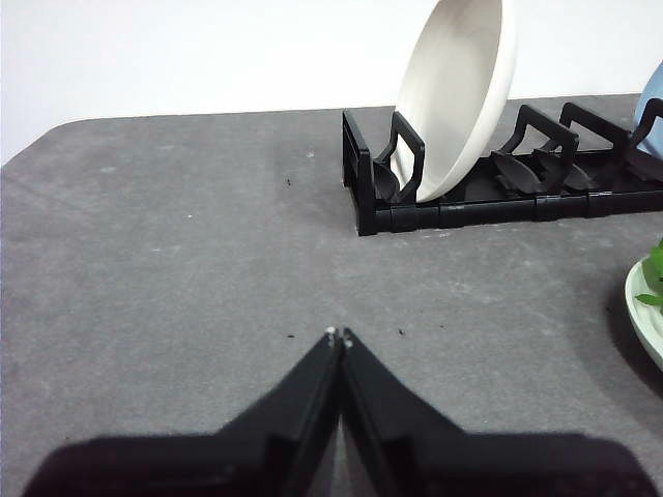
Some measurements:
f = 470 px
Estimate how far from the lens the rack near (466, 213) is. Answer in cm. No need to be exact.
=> 42
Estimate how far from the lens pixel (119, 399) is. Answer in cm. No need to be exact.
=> 27
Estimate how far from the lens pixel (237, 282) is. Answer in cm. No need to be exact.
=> 36
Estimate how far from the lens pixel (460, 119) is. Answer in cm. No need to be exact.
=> 41
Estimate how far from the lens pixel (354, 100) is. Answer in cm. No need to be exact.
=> 74
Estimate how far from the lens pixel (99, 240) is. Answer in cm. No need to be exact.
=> 41
